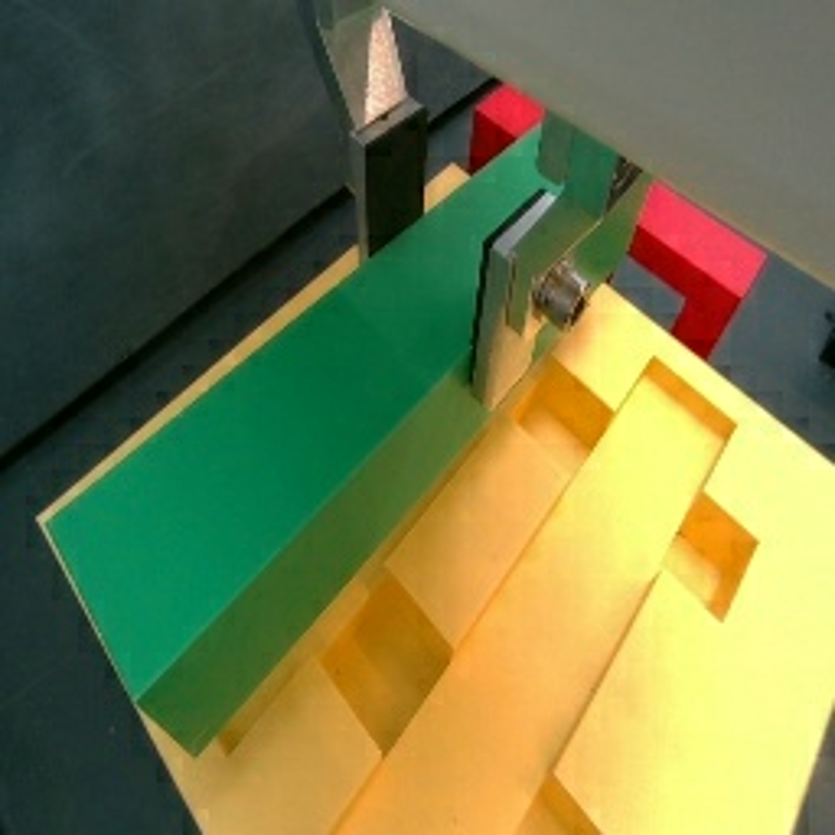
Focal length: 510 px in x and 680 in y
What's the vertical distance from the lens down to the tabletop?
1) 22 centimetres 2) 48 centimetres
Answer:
1) 22 centimetres
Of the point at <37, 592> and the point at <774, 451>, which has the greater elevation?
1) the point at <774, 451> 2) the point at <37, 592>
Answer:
1) the point at <774, 451>
